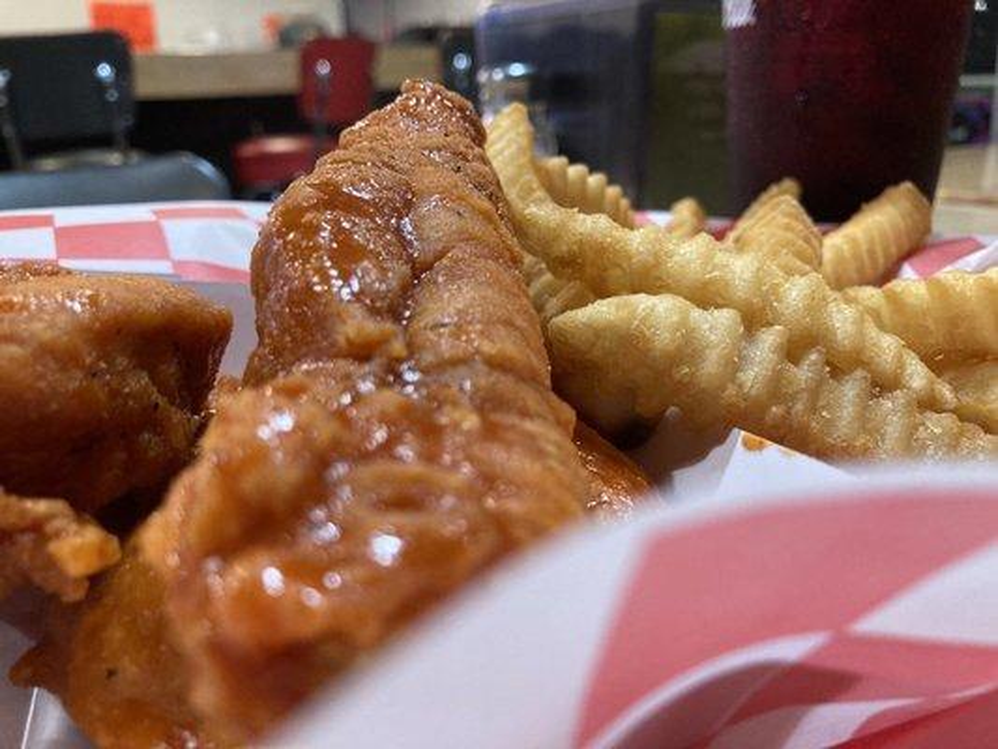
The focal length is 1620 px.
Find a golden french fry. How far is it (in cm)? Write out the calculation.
Location: (697, 274)
Opposite edges: (487, 150), (955, 397)
Apparent span = √((955 − 487)² + (397 − 150)²) = 529 px
Real span ≈ 7.0 cm
Distance from the camera = focal length × real span ÷ apparent span = 1620 × 7.0 ÷ 529 = 21.4 cm
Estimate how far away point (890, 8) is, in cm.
26.8
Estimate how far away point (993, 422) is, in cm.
21.5
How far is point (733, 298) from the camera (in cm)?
21.3
